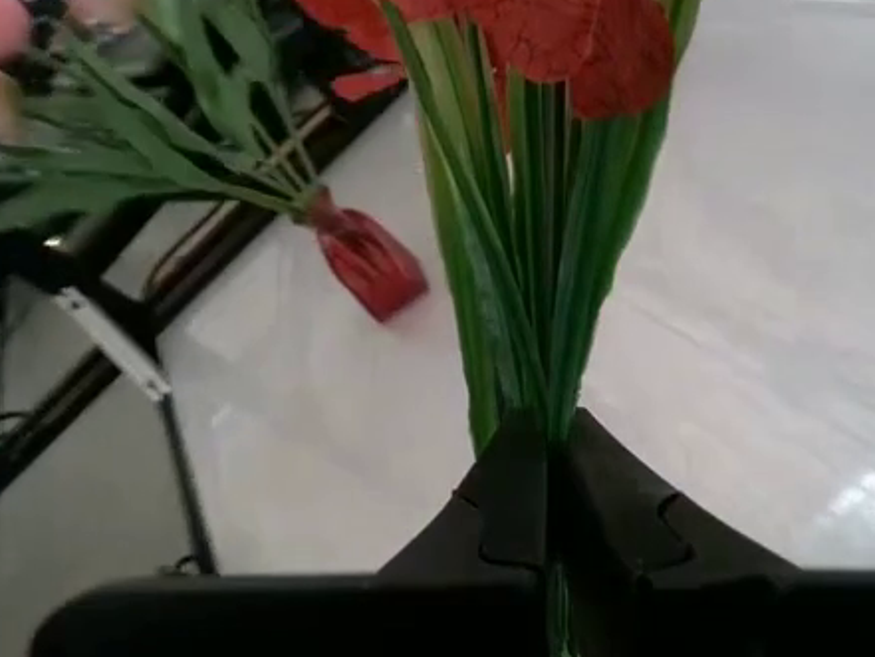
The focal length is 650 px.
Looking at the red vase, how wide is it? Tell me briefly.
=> Around 53 mm, I'd say.
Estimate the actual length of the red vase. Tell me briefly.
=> I make the red vase about 110 mm.
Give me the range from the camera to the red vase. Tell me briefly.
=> 508 mm, roughly.
